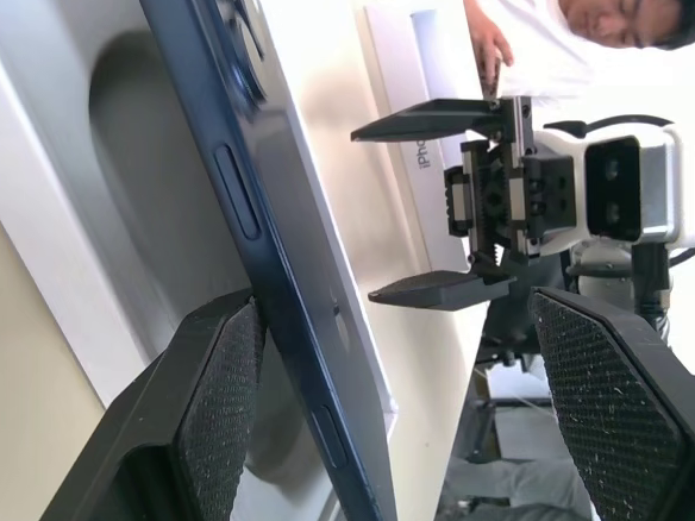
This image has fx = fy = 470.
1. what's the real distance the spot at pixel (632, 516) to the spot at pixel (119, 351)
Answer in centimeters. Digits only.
9.8
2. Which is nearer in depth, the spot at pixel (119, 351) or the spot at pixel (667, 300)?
spot at pixel (119, 351)
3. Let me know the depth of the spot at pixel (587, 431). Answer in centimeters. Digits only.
7.7
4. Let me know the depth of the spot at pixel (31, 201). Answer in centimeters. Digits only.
9.1
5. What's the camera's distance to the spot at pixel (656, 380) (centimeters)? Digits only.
6.3
